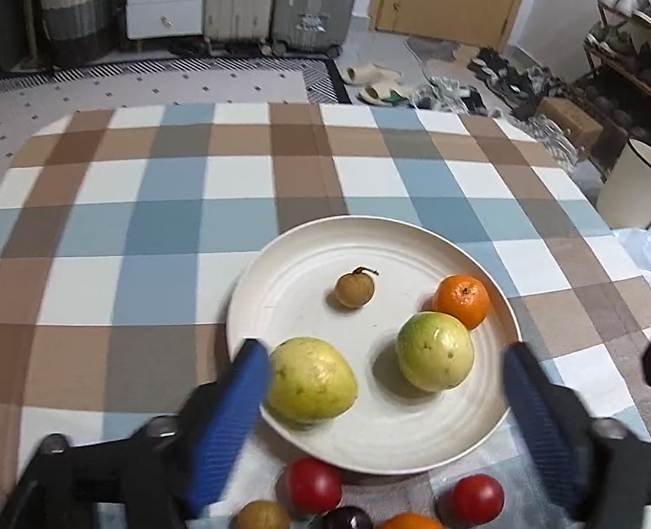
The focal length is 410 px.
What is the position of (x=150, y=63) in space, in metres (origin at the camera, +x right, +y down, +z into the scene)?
(-0.971, -1.033, 1.834)

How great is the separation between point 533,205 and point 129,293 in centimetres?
50.9

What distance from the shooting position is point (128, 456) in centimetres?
7.6

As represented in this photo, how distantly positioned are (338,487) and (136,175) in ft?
1.30

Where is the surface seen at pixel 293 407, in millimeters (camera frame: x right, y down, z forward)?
(-23, 93, 254)

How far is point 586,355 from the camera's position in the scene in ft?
1.16

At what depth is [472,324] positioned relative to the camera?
1.092 feet

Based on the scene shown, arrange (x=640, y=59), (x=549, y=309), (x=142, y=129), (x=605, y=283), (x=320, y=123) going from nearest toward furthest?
(x=549, y=309), (x=605, y=283), (x=142, y=129), (x=320, y=123), (x=640, y=59)

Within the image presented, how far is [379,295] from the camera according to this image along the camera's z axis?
369mm

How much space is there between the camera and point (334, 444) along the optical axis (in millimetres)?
278

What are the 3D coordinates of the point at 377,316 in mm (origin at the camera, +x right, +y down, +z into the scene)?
(45, 46, 355)

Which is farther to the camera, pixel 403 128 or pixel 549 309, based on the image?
pixel 403 128

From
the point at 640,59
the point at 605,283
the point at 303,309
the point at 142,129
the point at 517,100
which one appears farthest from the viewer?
the point at 517,100

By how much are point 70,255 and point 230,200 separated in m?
0.19

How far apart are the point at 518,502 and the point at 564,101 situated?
2.11 m

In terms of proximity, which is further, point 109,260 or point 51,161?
point 51,161

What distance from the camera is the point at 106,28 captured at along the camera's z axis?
5.953 feet

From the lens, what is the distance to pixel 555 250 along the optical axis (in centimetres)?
45.2

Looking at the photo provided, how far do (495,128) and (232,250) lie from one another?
52.0 centimetres

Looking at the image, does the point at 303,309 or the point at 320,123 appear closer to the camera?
the point at 303,309

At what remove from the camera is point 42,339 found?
0.970 ft

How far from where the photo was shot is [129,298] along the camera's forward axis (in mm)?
339

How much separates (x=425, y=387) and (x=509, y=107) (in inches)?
85.65
